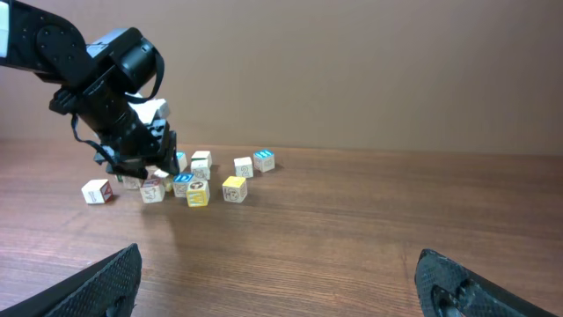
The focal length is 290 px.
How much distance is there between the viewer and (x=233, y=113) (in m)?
0.642

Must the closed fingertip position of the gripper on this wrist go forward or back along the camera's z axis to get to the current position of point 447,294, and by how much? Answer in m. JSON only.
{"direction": "back", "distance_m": 0.017}

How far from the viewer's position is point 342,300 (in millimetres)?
287

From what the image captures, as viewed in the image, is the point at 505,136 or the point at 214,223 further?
the point at 505,136

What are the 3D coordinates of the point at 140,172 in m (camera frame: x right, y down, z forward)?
(-0.217, 0.023, 0.446)

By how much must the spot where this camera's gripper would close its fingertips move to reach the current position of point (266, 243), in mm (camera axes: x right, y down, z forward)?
(-16, 76, 273)

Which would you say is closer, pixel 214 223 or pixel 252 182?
pixel 214 223

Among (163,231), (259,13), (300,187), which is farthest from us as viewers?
(259,13)

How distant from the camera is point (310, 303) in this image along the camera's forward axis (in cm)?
28.6

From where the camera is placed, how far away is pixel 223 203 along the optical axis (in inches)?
17.83

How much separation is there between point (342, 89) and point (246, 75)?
7.87 inches

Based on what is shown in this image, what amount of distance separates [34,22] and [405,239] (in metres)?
0.460

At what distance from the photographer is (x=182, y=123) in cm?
67.8

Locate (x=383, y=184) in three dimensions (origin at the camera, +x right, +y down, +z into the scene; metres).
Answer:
(0.176, 0.045, 0.481)

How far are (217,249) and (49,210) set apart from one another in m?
0.314

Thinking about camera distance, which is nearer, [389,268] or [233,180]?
[389,268]

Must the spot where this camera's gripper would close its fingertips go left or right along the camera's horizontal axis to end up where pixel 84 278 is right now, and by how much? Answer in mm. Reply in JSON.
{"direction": "left", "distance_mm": 48}

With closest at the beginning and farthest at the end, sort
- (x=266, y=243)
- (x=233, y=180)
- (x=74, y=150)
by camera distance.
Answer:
(x=266, y=243)
(x=233, y=180)
(x=74, y=150)

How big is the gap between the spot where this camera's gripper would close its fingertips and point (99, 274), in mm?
51

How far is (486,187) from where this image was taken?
0.457 m

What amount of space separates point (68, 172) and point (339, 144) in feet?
1.884

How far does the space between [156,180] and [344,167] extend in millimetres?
336

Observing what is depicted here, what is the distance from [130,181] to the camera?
504mm

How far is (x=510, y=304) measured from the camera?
0.060 metres

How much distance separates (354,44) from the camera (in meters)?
0.531

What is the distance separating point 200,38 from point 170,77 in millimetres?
116

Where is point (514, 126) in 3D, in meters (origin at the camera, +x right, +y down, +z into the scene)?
(0.448, -0.060, 0.537)
